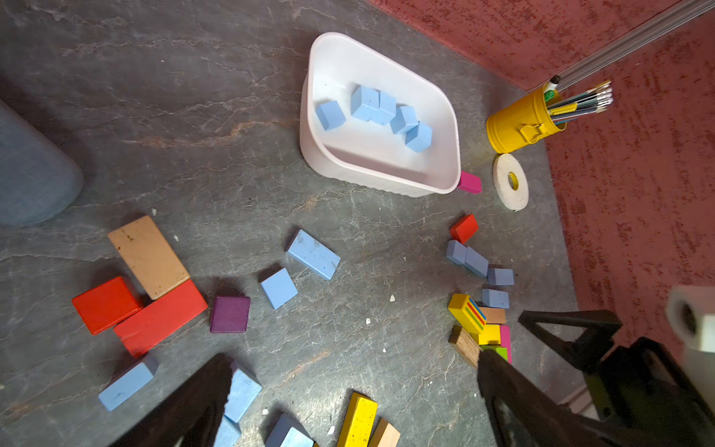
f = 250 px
**Suppose a calibration error shifted a marker from the blue brick at (135, 377) to the blue cube at (331, 117). In which direction is the shift, right or left?
A: right B: left**
A

**Suppose a toss meant for the blue brick at (135, 377) hit the blue cube at (331, 117) instead. Did it go wide to the right or left of the target, as seen by the camera?
A: right B: left**
A

**If the image were displayed upside down on a monitor, which of the blue cube at (331, 117) or the purple block at (229, 319) would a viewer see further up the screen?
A: the purple block B: the blue cube**
A

**Reading the photo as a north-up map, which of the blue brick at (135, 377) or the blue cube at (331, 117) would you reach first when walking in from its southern edge?
A: the blue cube B: the blue brick**
B

**Is the purple block at (229, 319) closer to the image's left edge than to its right edge?
A: no B: yes**
B

